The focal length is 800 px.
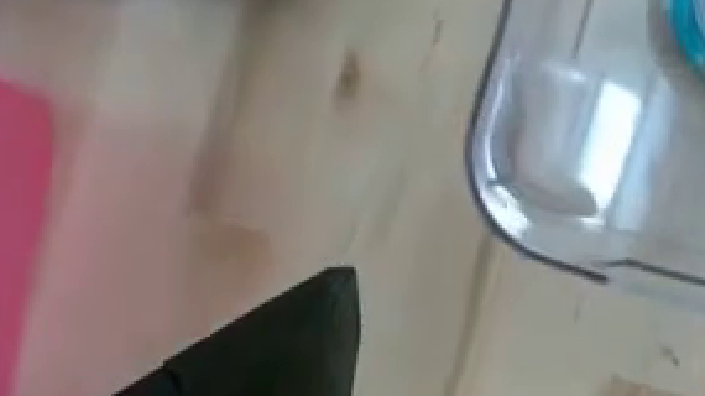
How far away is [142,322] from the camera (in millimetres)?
334

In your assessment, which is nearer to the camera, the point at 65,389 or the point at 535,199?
the point at 535,199

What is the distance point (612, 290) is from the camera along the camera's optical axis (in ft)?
1.015

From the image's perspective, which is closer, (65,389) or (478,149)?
(478,149)

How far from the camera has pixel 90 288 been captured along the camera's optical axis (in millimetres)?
336

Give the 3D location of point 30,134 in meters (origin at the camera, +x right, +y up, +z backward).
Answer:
(-0.118, 0.024, -0.324)

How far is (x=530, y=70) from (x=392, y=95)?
56mm

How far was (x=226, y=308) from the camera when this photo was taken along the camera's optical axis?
0.330m

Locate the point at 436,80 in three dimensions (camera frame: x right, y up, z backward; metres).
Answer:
(0.034, 0.047, -0.316)

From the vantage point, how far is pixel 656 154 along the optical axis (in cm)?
30.5

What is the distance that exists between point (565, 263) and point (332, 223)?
0.093m

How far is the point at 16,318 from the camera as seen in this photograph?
33.5 centimetres

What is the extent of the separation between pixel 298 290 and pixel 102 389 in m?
0.261

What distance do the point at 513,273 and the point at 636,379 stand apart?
2.58 inches

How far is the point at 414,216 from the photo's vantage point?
1.046ft

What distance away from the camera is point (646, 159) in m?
0.305

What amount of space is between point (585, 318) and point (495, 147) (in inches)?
3.02

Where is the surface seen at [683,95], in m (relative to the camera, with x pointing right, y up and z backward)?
(0.132, 0.041, -0.302)

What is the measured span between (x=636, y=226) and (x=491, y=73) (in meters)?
0.085

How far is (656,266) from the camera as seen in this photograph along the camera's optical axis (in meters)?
0.307
